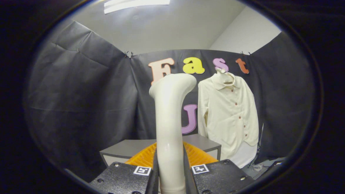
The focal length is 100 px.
> Where along the depth axis is the grey table at (128,148), counting from the camera? A rough figure will do. Don't use digits.
Thirty-five centimetres
> Does the cream long-sleeved shirt at (228,115) appear closer to the camera than the cream garment steamer at (169,124) in this picture? Answer yes or no.
No
> The surface at (148,45) closer than the surface at (171,138)? Answer yes or no.
No
> Distance of the surface at (139,55) from the lens? A rough figure will do. Don't use digits.
One hundred one centimetres
> Determine the distance from the cream garment steamer at (169,124) to the surface at (139,55). A rough figure will do. Don't use digits.
One hundred fifteen centimetres
> How far from the camera would you say the surface at (208,95) is? A rough figure will do. Don't use digits.
Fifty-three centimetres
> Estimate the camera's range to the surface at (222,109). A rough figure will do. Don't use digits.
Forty-nine centimetres
